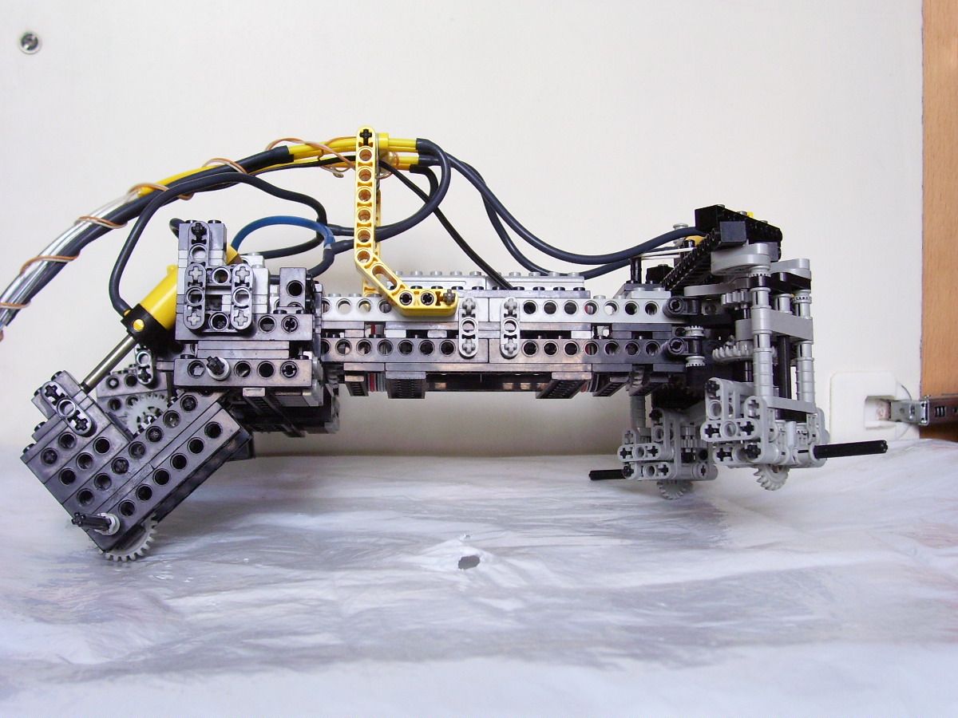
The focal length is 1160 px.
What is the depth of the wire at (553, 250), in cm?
48.5
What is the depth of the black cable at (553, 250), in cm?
48.5
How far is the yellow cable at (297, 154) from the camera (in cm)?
47.5
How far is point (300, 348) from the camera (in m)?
0.406
